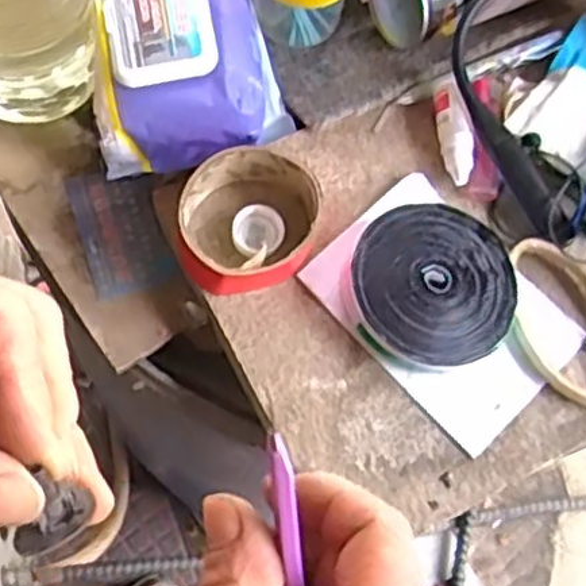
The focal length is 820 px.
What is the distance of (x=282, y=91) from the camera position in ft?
1.793

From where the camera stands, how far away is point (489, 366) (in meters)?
0.493

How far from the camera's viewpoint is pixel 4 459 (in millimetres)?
214

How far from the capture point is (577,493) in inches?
56.81

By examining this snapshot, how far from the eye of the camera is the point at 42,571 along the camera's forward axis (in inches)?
44.84

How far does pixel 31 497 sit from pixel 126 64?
1.082 ft

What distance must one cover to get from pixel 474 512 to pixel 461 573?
0.103 metres

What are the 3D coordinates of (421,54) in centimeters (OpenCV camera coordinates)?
(8.6, -15.9, 55.4)

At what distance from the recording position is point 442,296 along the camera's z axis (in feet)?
1.563

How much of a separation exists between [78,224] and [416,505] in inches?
10.53

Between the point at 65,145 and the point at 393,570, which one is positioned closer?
the point at 393,570

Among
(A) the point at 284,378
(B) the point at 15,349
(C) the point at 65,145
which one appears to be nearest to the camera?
(B) the point at 15,349

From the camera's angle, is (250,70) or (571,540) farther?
(571,540)

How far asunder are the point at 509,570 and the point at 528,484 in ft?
0.494

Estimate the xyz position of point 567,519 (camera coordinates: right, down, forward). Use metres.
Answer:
(0.473, 0.390, 1.430)

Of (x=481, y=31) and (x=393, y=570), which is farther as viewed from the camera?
(x=481, y=31)

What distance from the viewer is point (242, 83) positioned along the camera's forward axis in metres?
0.485

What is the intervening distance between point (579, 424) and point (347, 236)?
0.581 feet

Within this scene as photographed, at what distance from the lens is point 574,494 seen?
4.731 ft

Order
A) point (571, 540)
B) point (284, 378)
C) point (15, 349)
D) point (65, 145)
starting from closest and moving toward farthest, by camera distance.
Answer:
1. point (15, 349)
2. point (284, 378)
3. point (65, 145)
4. point (571, 540)

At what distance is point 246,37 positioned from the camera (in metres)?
0.507

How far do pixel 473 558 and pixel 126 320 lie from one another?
1.088m

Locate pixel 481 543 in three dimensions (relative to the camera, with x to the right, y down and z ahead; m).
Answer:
(0.324, 0.431, 1.422)
